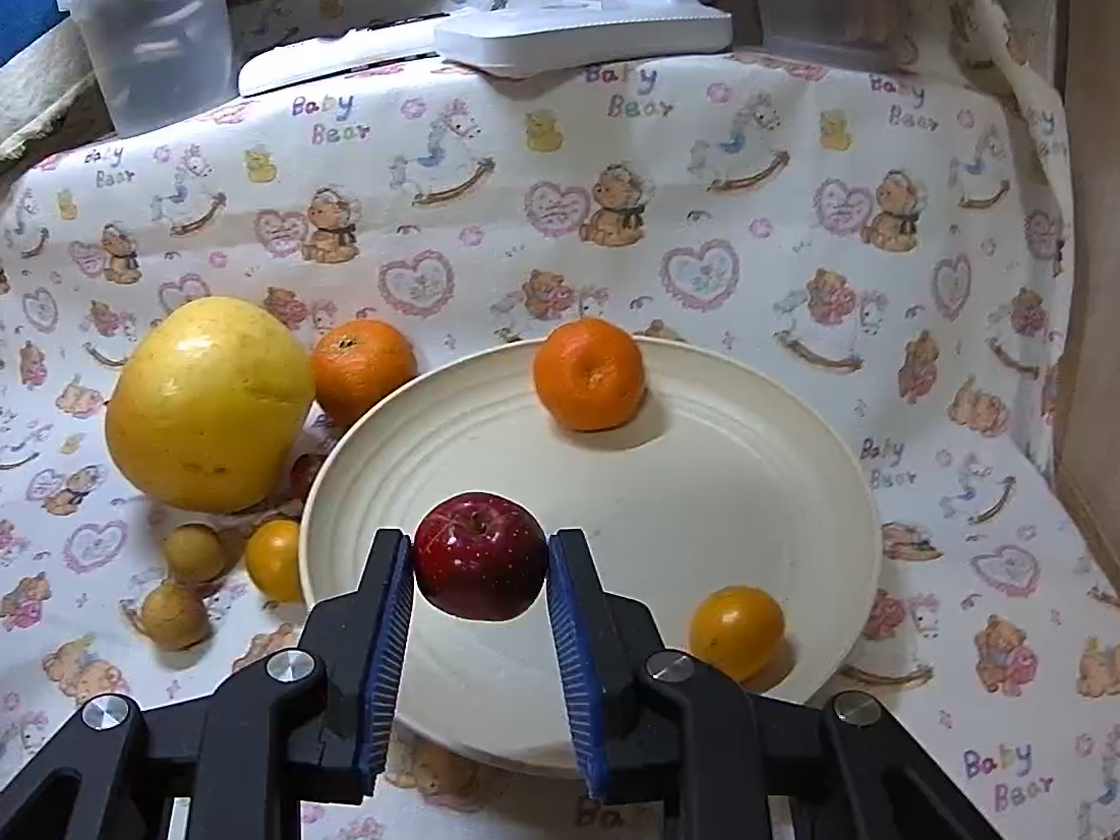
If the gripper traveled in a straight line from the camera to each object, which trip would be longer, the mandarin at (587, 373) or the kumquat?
the mandarin
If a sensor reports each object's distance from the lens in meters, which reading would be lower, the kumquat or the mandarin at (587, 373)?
the kumquat
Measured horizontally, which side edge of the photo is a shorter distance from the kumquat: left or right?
right
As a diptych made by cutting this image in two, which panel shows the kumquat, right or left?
right
